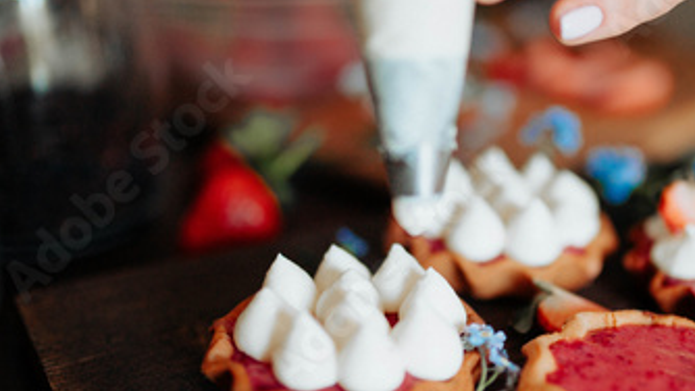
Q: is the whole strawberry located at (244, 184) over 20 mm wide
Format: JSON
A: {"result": true}
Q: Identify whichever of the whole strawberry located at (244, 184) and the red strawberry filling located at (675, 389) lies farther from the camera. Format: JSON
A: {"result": "whole strawberry"}
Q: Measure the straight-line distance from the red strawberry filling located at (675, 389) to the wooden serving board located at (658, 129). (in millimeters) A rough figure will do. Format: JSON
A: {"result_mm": 226}
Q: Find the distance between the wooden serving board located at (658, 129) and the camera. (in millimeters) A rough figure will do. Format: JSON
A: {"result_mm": 561}
